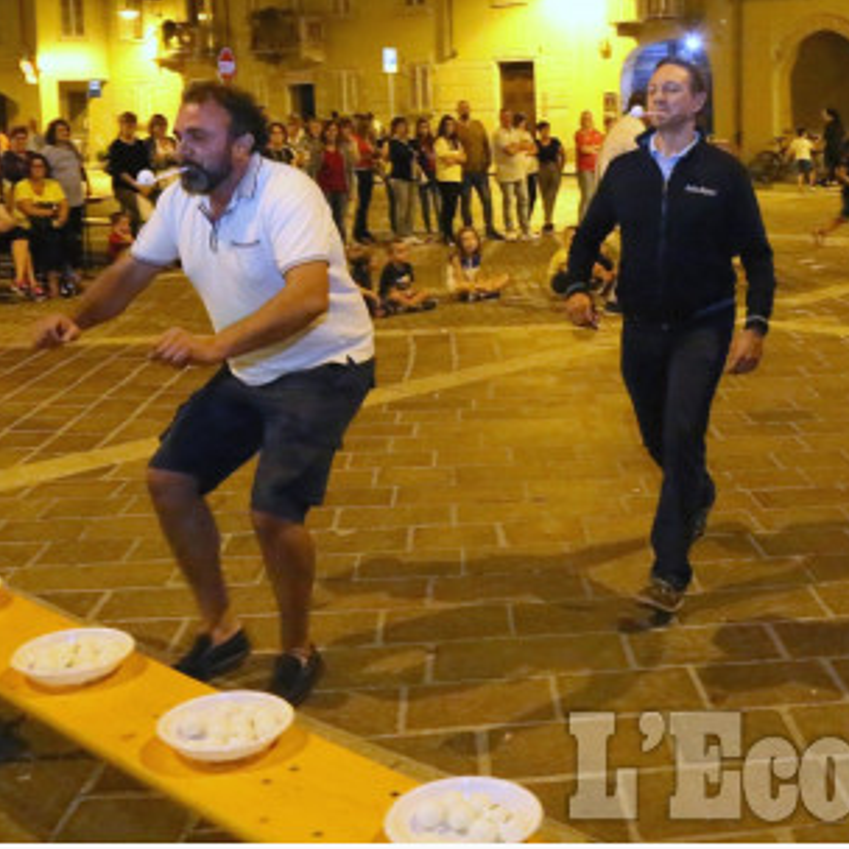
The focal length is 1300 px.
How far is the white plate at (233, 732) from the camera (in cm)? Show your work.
Edge pixels: (161, 743), (294, 711)
Physical span ≈ 27.8 cm
Apparent span = √((294 − 161)² + (743 − 711)²) = 137 px
Distance from the camera = focal length × physical span ÷ apparent span = 1300 × 27.8 ÷ 137 = 263.8 cm
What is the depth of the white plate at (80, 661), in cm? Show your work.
Edge pixels: (10, 669), (136, 645)
Physical span ≈ 29.4 cm
Apparent span = √((136 − 10)² + (669 − 645)²) = 128 px
Distance from the camera = focal length × physical span ÷ apparent span = 1300 × 29.4 ÷ 128 = 298.6 cm
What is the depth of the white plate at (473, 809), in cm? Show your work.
Edge pixels: (387, 809), (543, 809)
Physical span ≈ 27.3 cm
Apparent span = 543 − 387 = 156 px
Distance from the camera = focal length × physical span ÷ apparent span = 1300 × 27.3 ÷ 156 = 227.5 cm
